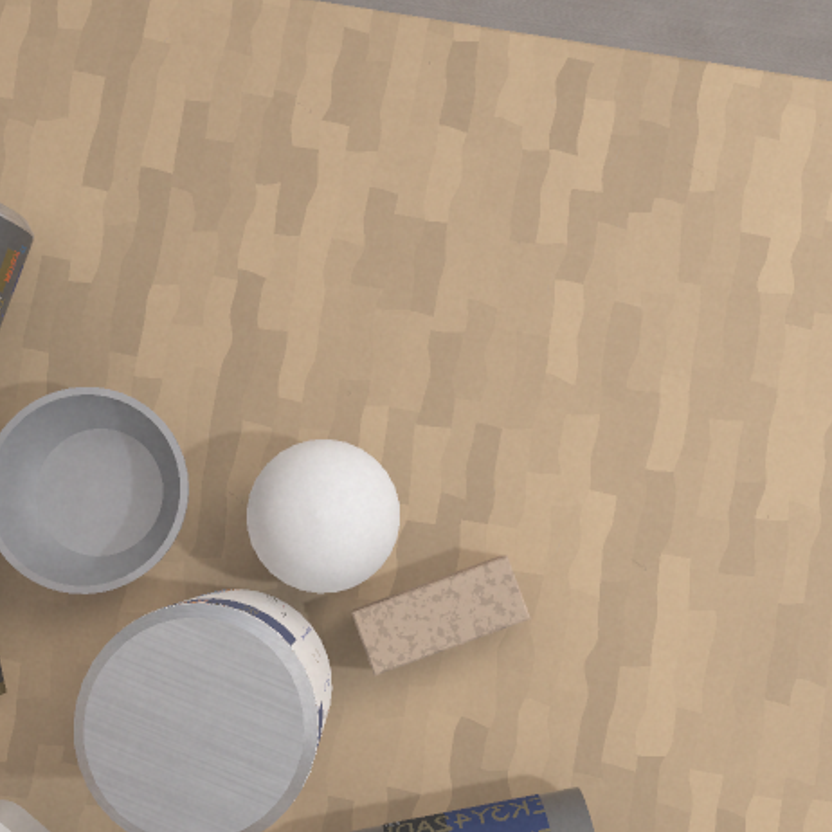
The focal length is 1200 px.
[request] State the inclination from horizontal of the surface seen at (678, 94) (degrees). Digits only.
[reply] 0
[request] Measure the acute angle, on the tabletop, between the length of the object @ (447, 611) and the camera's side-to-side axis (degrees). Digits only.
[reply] 20
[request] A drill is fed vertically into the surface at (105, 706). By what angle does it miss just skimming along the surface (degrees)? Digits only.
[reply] 90
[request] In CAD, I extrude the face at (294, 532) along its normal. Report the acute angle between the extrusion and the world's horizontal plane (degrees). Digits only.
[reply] 67
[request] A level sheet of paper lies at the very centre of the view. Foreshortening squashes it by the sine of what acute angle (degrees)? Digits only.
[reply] 84
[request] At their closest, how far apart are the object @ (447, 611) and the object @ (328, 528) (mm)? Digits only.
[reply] 9
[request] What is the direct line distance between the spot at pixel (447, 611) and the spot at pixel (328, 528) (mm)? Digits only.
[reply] 62
